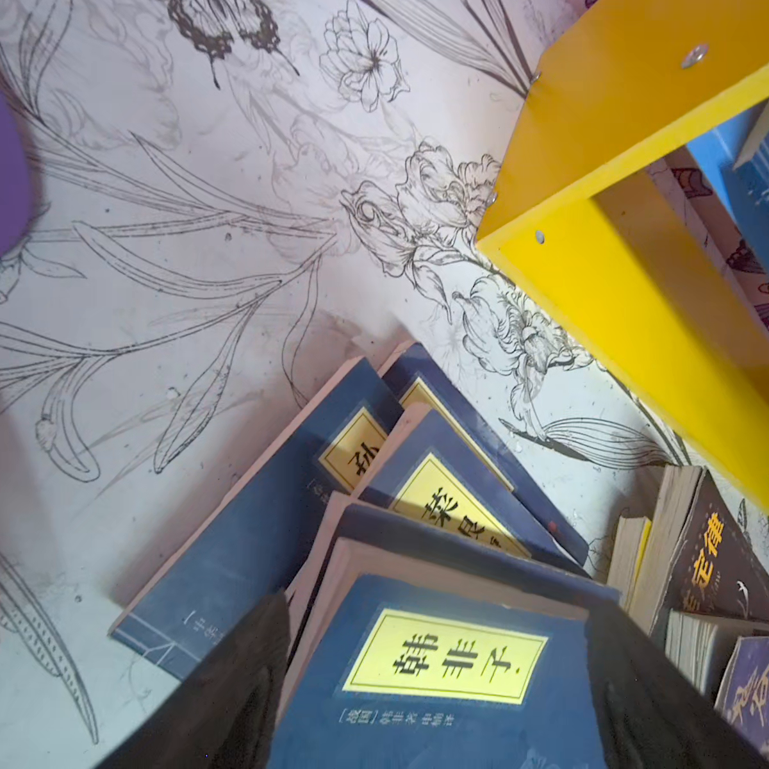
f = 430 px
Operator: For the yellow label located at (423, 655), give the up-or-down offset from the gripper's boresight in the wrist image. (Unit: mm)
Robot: down 71
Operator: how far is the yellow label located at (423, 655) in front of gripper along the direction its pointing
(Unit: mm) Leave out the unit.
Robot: 39
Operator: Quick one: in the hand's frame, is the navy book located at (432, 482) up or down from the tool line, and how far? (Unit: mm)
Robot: down 42
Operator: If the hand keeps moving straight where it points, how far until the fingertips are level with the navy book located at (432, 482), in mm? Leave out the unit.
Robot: 95
